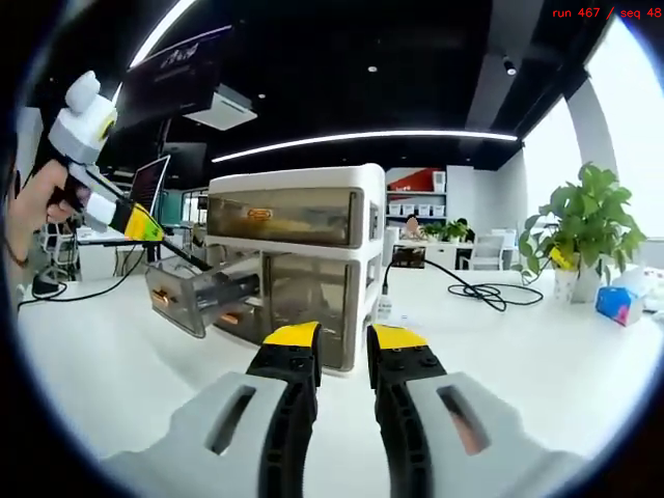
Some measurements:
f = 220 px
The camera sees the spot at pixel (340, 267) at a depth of 0.2 metres.
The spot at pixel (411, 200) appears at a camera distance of 5.0 metres.
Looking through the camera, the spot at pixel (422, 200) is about 4.9 metres away.
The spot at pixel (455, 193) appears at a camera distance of 4.6 metres.
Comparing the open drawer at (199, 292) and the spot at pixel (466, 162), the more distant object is the spot at pixel (466, 162).
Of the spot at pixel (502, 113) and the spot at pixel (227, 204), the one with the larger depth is the spot at pixel (502, 113).
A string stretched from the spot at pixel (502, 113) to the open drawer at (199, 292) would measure 3.9 metres.
